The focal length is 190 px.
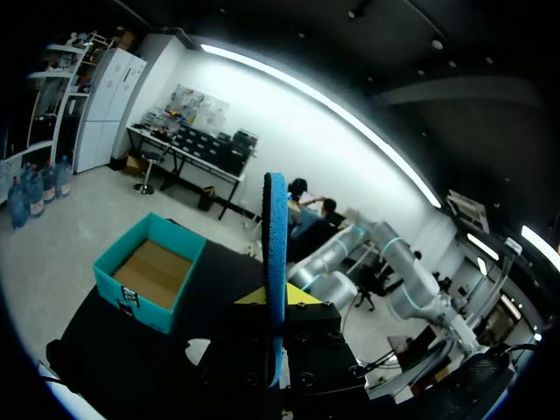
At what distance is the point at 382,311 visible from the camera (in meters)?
2.797

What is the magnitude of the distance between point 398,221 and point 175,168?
483.3cm

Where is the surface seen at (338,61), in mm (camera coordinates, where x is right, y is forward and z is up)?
(947, 2146, 2517)

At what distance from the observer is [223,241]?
2.429 meters

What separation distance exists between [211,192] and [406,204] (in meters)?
4.111

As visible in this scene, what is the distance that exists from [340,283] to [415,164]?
3772mm

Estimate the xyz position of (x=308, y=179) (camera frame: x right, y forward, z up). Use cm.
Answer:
(50.0, 324.8, 62.8)

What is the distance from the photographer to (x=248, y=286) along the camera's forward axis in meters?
0.845

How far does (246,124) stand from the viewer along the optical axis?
2.806 meters

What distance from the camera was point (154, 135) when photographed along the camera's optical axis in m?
2.358

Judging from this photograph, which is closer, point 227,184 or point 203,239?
point 203,239

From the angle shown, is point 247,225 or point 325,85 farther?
point 247,225

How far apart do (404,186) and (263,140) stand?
3.184 m

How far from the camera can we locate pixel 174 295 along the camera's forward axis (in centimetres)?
56.3

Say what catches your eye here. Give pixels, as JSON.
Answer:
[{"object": "insole", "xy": [277, 254]}, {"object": "teal shoebox", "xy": [144, 298]}]

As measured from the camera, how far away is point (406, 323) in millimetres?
2713

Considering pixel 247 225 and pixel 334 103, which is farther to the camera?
pixel 247 225

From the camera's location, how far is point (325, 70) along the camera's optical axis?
225.4 centimetres
